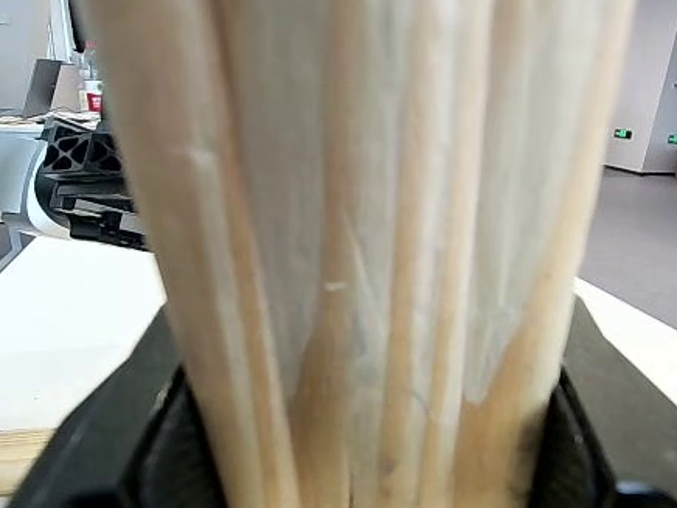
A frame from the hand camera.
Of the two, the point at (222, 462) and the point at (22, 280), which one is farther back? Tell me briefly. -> The point at (22, 280) is the farther one.
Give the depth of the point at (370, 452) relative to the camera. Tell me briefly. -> Roughly 6.1 cm from the viewpoint.
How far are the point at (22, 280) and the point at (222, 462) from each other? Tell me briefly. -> roughly 61.0 cm
